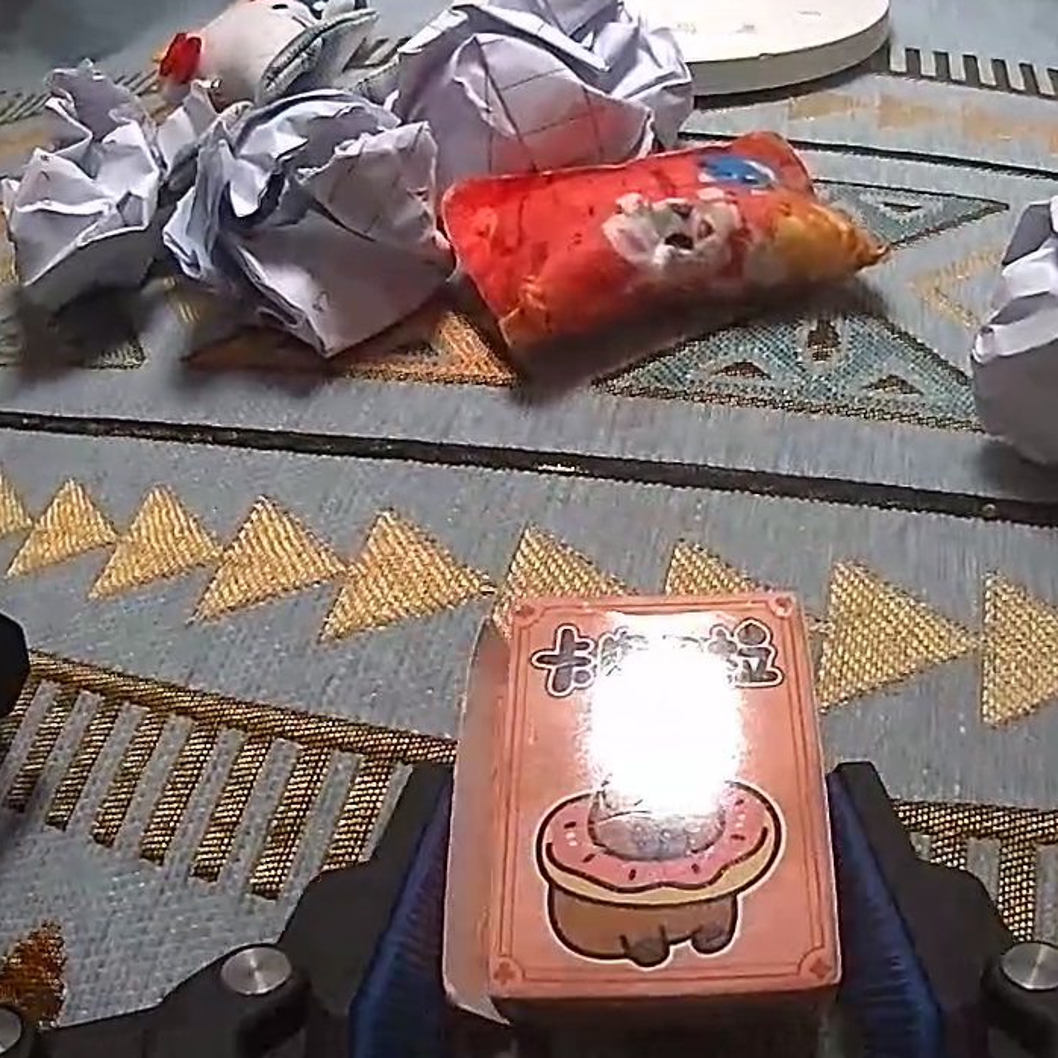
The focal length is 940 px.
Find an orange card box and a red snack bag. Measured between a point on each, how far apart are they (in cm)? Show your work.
Orange card box: pixel (644, 819), depth ~ 10.6 cm
Red snack bag: pixel (696, 225), depth ~ 17.9 cm
Gap across the image ~ 9.7 cm
Depth gap = 17.9 - 10.6 = 7.3 cm
Distance = sqrt(gap across the image**2 + depth gap**2) = sqrt(9.7**2 + 7.3**2) = 12.1 cm
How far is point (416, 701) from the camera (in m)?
0.14
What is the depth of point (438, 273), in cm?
19.5
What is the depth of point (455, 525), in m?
0.16
